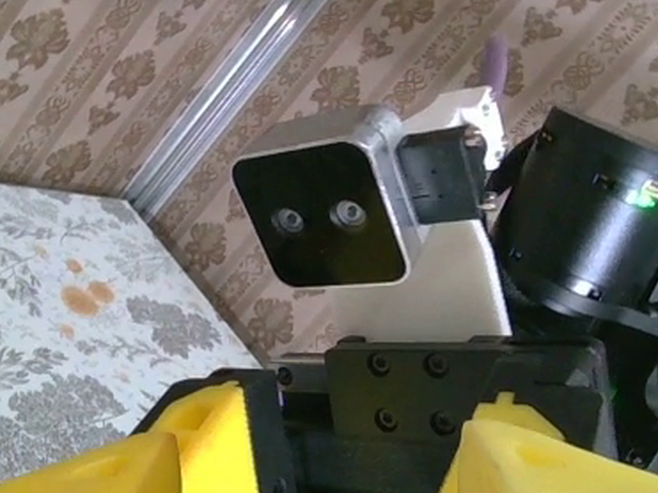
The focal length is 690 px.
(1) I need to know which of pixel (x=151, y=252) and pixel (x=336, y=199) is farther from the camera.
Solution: pixel (x=151, y=252)
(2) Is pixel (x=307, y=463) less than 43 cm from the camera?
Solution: yes
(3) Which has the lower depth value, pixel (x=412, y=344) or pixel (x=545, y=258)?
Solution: pixel (x=412, y=344)
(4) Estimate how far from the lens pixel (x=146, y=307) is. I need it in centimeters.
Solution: about 74.7 cm
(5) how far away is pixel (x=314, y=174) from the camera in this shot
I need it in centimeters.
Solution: about 16.6 cm
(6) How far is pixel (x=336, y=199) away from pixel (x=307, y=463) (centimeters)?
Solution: about 7.7 cm
